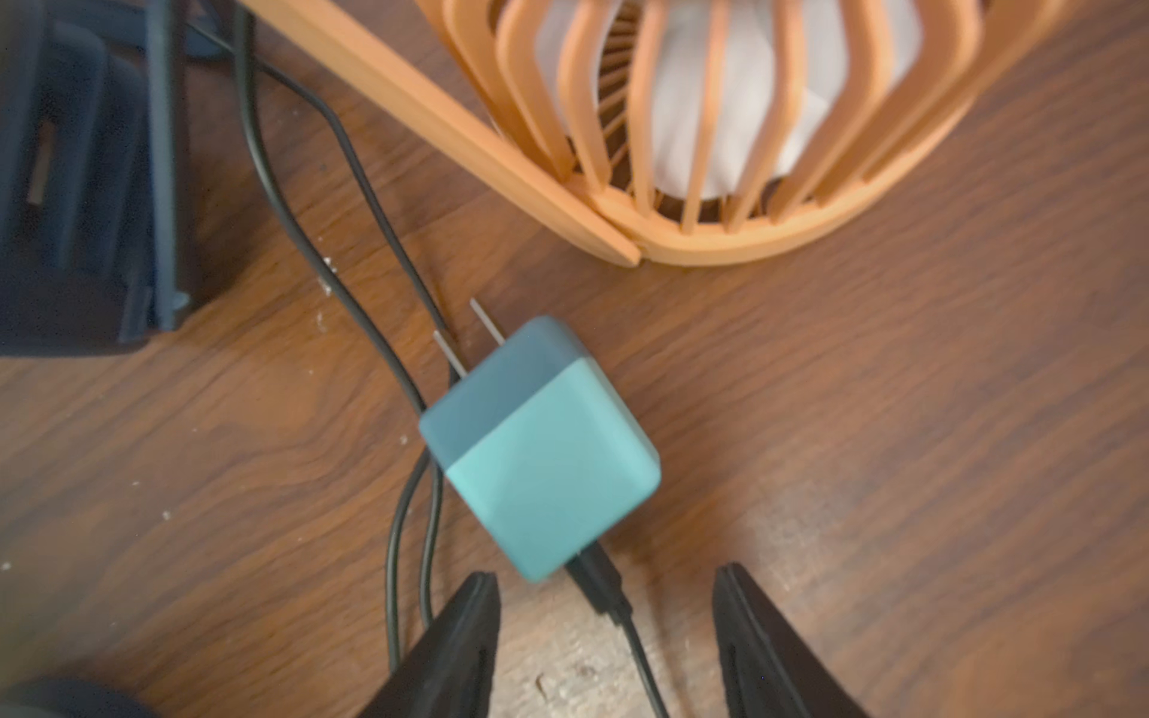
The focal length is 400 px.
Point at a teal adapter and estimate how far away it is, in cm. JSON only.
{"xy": [544, 452], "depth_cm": 8.2}
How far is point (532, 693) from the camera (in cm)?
11.7
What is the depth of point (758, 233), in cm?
9.1
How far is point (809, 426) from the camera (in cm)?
10.8
